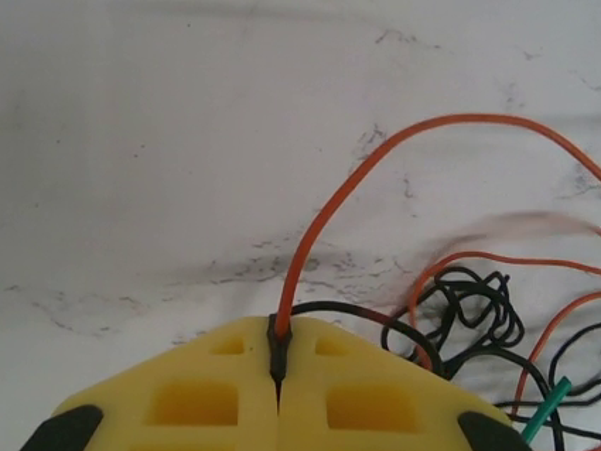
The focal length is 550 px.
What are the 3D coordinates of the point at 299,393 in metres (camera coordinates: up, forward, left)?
(-0.021, 0.070, 0.000)

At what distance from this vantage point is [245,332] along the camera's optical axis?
86mm

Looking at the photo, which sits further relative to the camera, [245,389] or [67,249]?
[67,249]

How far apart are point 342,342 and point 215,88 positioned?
10.5 cm

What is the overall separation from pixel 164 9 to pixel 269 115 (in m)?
0.045

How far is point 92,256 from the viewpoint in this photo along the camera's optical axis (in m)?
0.154

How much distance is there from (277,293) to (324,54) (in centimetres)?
7.8

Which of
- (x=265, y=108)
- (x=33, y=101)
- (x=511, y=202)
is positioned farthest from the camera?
(x=511, y=202)

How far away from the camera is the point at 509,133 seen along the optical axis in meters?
0.197

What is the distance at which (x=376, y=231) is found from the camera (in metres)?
0.181

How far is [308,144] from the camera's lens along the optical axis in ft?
0.571

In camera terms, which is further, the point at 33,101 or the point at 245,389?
the point at 33,101

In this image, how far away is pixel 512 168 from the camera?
197 millimetres

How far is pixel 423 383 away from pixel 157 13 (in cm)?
13.4

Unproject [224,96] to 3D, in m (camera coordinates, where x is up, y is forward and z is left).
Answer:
(0.039, 0.166, 0.023)

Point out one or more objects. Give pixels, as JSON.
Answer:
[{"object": "orange cable", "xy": [386, 143]}]

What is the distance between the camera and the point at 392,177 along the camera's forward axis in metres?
0.183

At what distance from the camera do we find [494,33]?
0.196 metres
